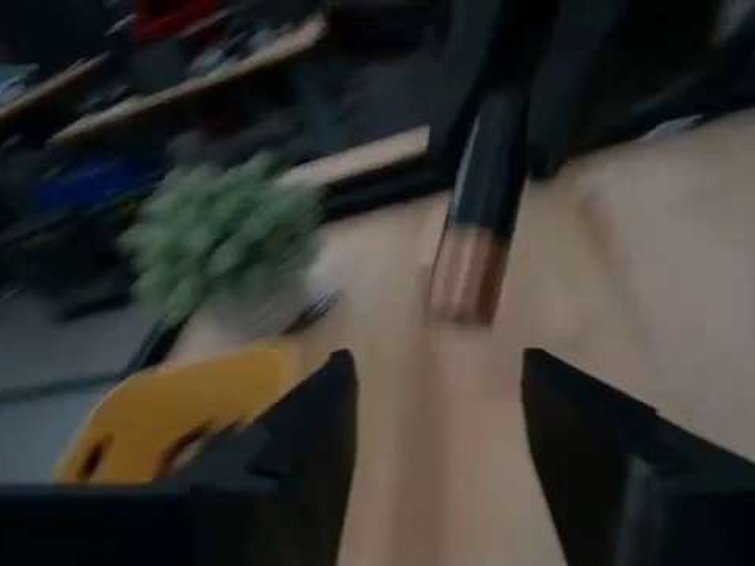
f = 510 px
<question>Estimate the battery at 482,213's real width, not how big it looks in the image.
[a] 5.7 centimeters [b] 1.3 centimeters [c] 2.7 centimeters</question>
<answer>b</answer>
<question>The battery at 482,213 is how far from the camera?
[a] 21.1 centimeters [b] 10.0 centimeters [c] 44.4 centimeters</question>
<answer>b</answer>
